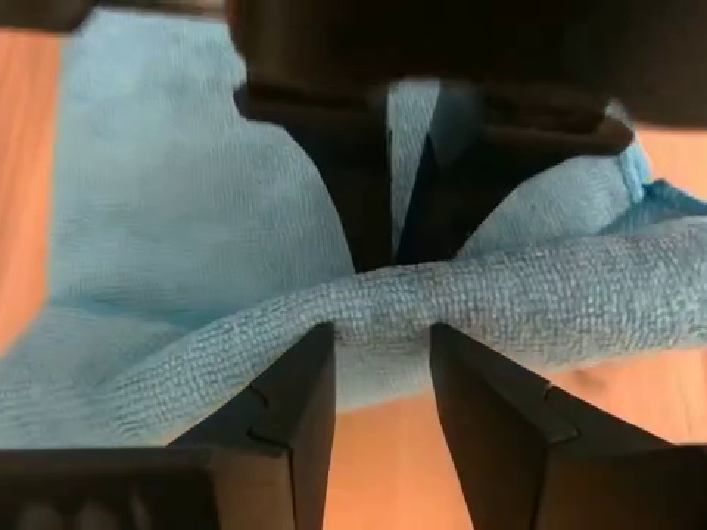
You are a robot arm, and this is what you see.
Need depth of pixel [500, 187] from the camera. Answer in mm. About 113 mm
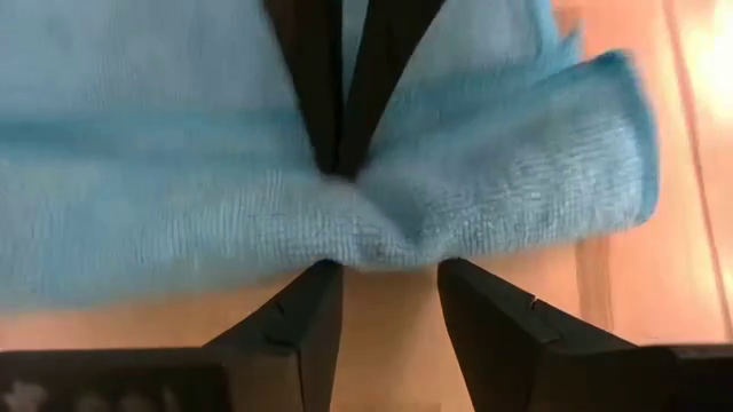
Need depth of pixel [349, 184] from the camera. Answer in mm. About 125 mm
